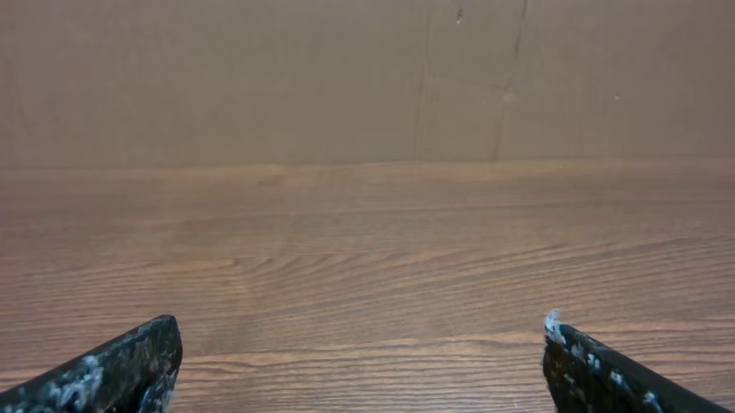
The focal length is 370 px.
how much behind point (107,219) is the brown wall located at (230,79)
Give it in centimetres. Number only.
Answer: 9.4
Check if point (540,299) is closer to camera than point (628,28). (yes/no)
Answer: Yes.
Camera distance of point (136,336), in centimetres? Number only.
Answer: 7.7
Depth of point (583,321) from the viewer, in centimetres? Number only.
Answer: 32.9
